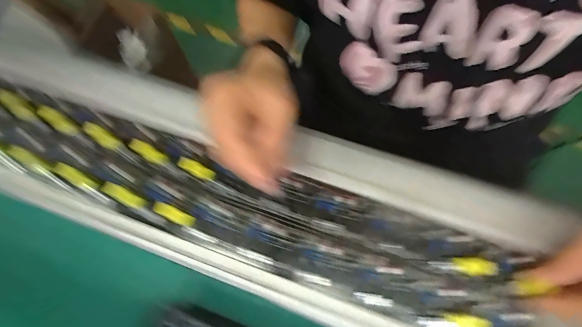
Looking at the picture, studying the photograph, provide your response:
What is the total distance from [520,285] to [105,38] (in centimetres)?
110.7

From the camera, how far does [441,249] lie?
10.23 inches

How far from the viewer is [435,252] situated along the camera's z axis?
259 mm

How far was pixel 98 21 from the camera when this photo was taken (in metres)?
0.814

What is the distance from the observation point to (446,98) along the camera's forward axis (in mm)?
283

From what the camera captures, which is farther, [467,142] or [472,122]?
[467,142]

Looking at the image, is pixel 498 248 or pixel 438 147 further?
pixel 438 147

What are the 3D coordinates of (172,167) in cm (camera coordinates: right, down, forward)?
(-11.3, 0.4, 28.0)

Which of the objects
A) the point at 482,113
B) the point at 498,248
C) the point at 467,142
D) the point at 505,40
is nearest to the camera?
the point at 505,40

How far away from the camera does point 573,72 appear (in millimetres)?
236

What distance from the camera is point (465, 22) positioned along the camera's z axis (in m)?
0.231

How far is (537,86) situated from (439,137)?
0.178 metres

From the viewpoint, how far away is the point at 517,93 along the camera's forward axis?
26.7cm

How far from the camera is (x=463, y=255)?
258 millimetres

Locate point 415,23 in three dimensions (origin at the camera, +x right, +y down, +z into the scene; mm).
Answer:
(104, -117, 245)

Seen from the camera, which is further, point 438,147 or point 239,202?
point 438,147

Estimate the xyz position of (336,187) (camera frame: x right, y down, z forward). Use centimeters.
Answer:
(4.4, 2.3, 28.2)

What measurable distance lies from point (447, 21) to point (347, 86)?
0.210 metres

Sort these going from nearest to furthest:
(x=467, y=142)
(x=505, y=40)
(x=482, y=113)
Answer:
1. (x=505, y=40)
2. (x=482, y=113)
3. (x=467, y=142)

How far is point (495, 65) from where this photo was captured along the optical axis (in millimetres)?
237

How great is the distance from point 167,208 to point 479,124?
1.080ft

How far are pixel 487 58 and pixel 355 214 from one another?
16.9 cm

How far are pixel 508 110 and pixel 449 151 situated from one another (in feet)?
0.474
